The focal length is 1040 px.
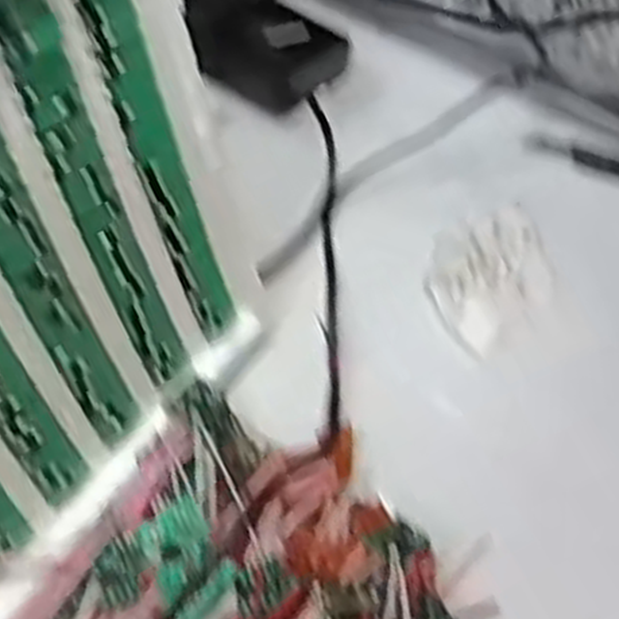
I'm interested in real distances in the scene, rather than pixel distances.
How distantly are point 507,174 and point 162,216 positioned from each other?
233mm

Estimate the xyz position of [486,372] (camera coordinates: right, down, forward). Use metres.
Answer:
(0.086, 0.031, 0.507)

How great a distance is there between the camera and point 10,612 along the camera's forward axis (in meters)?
0.429

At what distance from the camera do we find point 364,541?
0.419m

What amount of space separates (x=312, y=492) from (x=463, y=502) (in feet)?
0.232

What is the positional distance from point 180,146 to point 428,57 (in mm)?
249

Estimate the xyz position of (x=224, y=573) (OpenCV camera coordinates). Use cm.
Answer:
(-3.3, 10.5, 42.8)

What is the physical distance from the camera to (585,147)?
1.953 feet

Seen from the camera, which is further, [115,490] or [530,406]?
[530,406]

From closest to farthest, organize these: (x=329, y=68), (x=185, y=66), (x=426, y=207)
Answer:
1. (x=185, y=66)
2. (x=426, y=207)
3. (x=329, y=68)

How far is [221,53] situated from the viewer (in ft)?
1.930

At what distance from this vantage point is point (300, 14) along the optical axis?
62.3 centimetres

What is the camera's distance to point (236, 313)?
0.492 metres

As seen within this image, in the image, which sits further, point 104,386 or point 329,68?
point 329,68

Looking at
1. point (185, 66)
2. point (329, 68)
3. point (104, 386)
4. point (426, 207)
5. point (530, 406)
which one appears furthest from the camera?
point (329, 68)

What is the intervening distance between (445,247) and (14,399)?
9.32 inches

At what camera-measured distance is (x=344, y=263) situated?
53.6 cm

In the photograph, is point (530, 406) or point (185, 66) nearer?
point (185, 66)

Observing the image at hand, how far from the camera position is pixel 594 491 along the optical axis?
0.475m

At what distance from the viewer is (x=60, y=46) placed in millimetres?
350

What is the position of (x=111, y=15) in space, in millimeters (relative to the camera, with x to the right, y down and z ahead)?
(-69, -102, 360)

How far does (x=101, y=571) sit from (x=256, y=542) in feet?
0.203

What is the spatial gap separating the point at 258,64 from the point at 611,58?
9.01 inches
